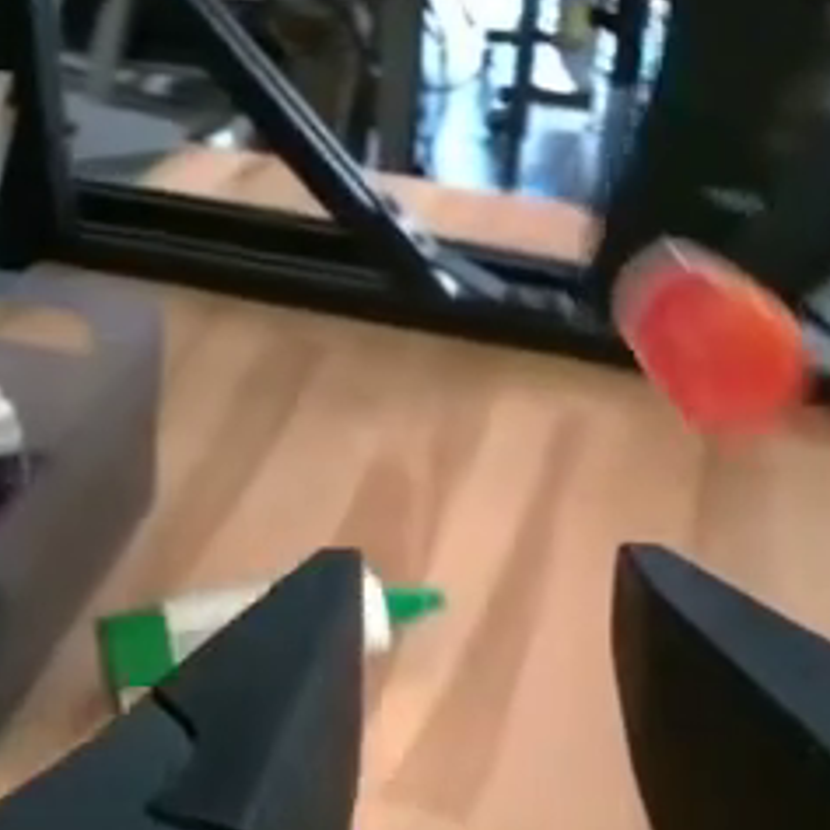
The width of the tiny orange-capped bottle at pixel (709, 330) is 2.0 centimetres.
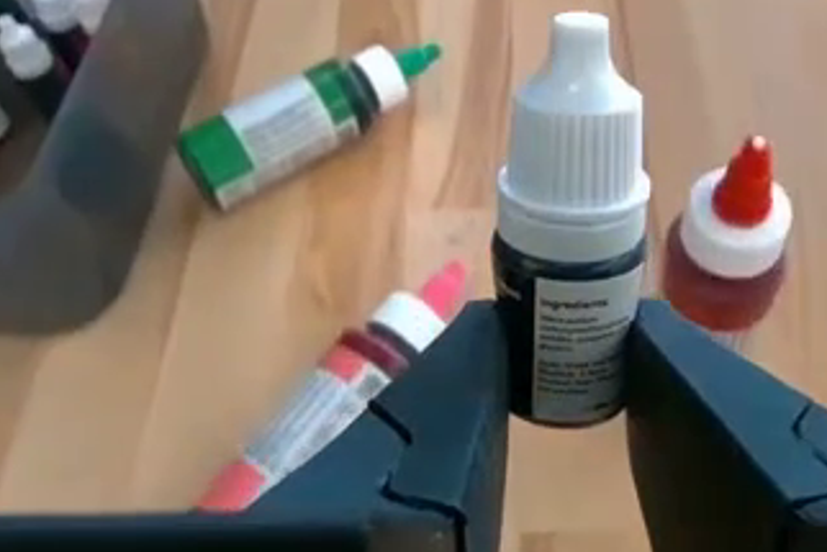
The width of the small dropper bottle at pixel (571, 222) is 1.6 centimetres.
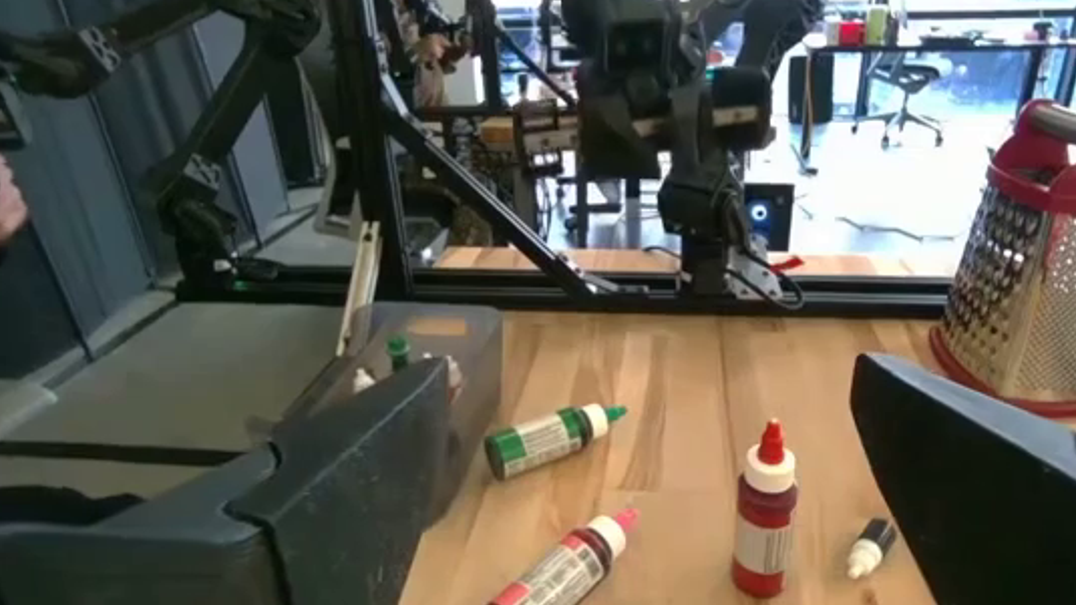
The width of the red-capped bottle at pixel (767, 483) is 3.0 centimetres.
